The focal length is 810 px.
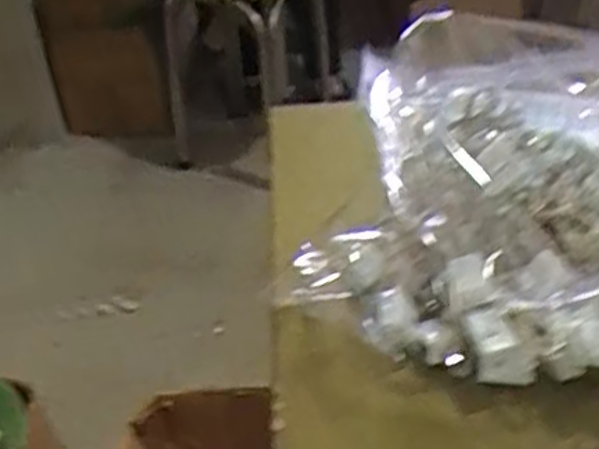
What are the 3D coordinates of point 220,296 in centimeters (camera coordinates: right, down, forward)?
(-15.3, 14.0, 156.9)

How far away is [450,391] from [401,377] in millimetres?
28

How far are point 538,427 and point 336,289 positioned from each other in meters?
0.153

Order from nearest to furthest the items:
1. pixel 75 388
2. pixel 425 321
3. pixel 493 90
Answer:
pixel 425 321, pixel 493 90, pixel 75 388

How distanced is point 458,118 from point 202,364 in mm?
1153

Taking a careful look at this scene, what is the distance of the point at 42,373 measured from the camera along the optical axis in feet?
5.057

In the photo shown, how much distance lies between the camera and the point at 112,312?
158.1cm

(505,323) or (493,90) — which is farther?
(493,90)

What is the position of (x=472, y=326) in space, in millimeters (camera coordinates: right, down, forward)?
(88, 52, 412)

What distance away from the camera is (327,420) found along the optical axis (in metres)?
0.409

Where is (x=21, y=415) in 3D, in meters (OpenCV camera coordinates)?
(-0.319, 0.219, 0.927)

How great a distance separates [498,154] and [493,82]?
0.240ft

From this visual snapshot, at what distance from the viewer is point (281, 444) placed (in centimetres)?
40.0

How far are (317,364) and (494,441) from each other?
0.103m

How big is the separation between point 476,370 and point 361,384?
61 mm

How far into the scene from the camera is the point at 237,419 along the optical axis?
97.7 centimetres

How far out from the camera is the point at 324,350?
0.455 meters

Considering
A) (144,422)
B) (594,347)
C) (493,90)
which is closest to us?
(594,347)

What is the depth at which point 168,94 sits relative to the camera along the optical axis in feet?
6.178

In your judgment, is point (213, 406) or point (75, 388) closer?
point (213, 406)

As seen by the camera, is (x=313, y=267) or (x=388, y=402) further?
(x=313, y=267)

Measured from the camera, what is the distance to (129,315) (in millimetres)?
1582

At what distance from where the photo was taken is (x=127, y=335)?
5.184 ft
